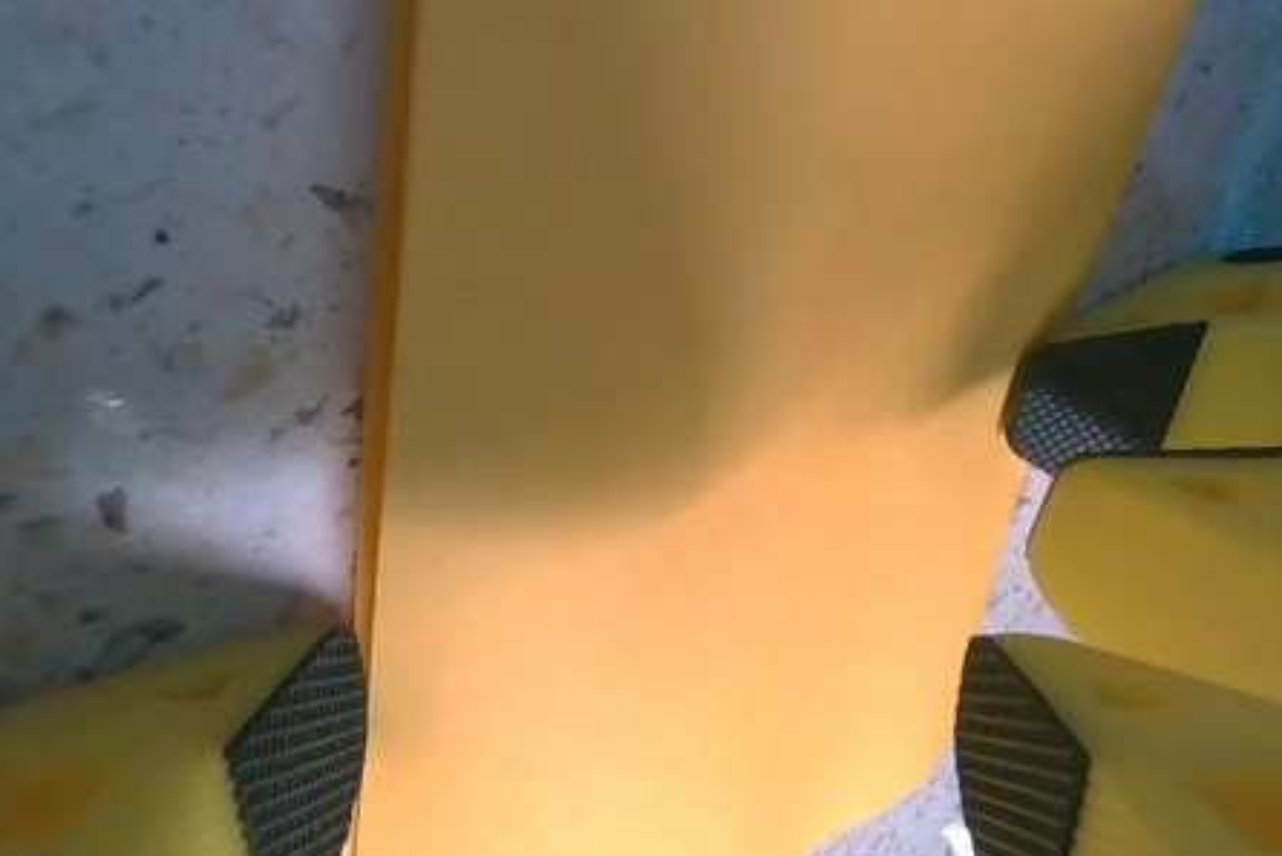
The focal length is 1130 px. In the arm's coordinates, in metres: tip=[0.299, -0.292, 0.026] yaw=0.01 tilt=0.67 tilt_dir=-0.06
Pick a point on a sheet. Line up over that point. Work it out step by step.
Sheet: at (810, 15)
Spot straight below the gripper: (558, 585)
Offset right in the picture ≈ 0.026 m
Offset up in the picture ≈ 0.049 m
Picture right, in the arm's axes = (cos(yaw), sin(yaw)) = (cos(0.01), sin(0.01)) = (1.000, 0.010)
Picture up, in the arm's axes = (-sin(yaw), cos(yaw)) = (-0.010, 1.000)
Move = offset right * picture right + offset up * picture up = 0.026 * (1.000, 0.010) + 0.049 * (-0.010, 1.000) = (0.026, 0.049) m
Target = tip + move = (0.299, -0.292) + (0.026, 0.049) = (0.325, -0.243) m
Length of the move = sqrt(0.026^2 + 0.049^2) = 0.055 m
Lined up before moving (within 0.02 m)? 0.055 >= 0.02, so no
